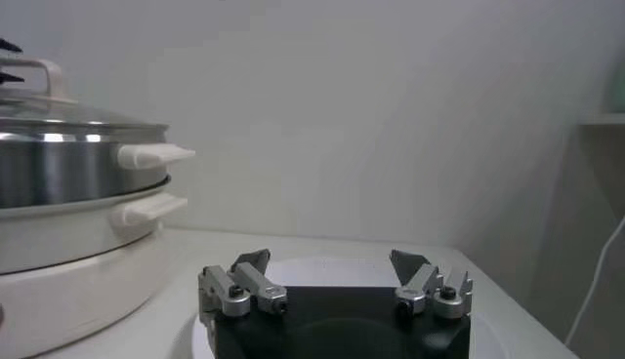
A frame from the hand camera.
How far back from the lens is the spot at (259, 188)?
approx. 66.7 cm
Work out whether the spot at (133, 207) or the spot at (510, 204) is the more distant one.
the spot at (510, 204)
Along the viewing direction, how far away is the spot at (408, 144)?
approx. 63.9 cm
